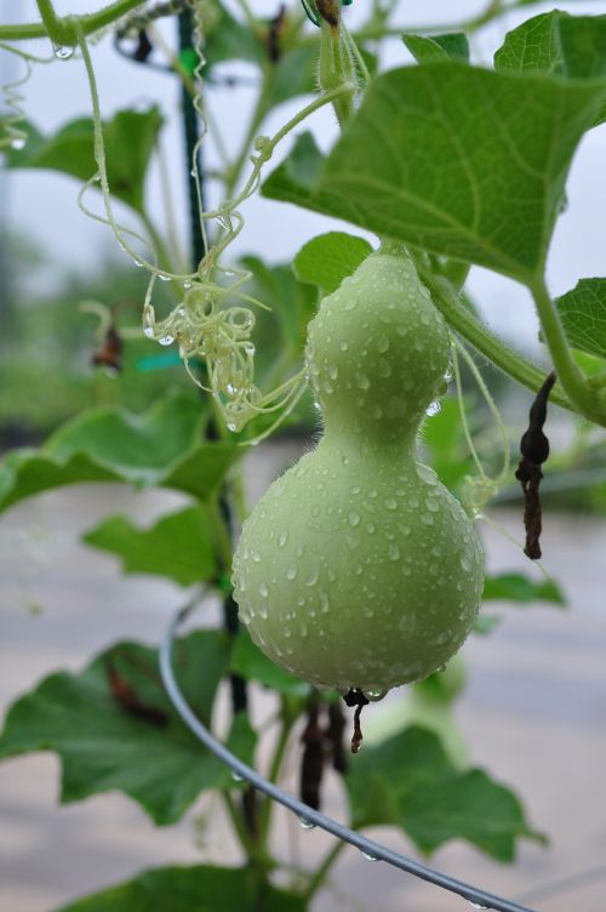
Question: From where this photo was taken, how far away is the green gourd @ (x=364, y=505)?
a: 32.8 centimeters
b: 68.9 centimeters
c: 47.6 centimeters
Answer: c

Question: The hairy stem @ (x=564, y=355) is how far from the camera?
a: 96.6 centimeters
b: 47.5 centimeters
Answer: b

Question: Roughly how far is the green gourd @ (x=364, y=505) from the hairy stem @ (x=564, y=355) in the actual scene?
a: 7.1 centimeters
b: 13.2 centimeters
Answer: a

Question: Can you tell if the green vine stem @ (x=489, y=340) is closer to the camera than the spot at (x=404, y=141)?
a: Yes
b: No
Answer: b

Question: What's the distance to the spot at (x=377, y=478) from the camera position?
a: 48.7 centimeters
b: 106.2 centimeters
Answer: a

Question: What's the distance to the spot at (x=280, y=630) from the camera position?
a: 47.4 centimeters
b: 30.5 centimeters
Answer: a

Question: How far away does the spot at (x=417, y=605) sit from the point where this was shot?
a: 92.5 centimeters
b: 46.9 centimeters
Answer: b

